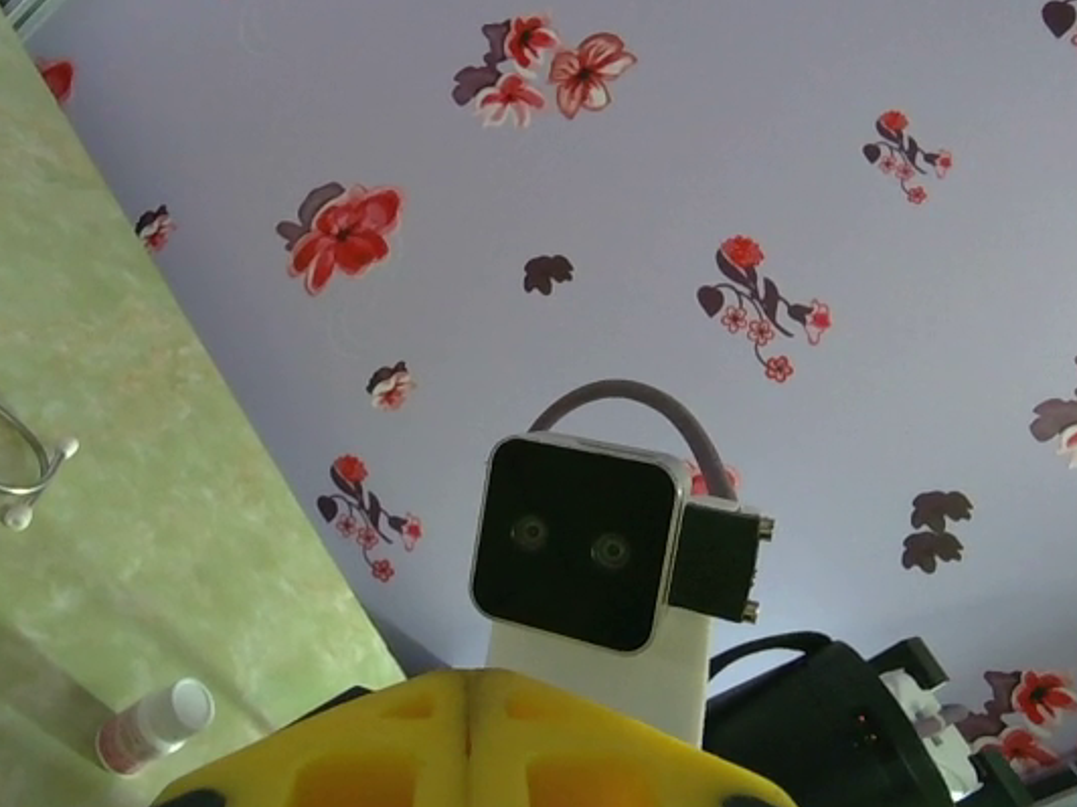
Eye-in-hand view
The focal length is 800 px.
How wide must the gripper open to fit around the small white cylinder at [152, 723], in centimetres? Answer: Close to 2.7 cm.
